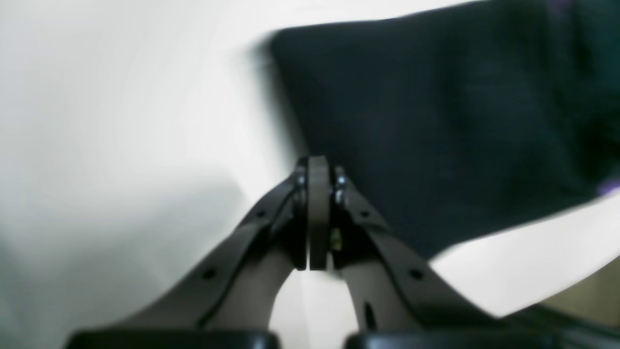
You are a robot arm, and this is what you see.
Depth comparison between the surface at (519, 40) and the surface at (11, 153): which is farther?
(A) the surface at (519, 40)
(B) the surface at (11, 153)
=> A
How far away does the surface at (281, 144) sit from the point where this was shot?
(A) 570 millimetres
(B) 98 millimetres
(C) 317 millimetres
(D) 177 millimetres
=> D
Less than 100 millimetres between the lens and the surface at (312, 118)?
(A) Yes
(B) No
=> B
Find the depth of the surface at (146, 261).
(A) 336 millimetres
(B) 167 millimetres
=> B
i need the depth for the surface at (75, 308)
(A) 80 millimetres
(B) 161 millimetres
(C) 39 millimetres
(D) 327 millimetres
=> B
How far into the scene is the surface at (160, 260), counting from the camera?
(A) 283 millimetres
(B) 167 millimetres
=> B
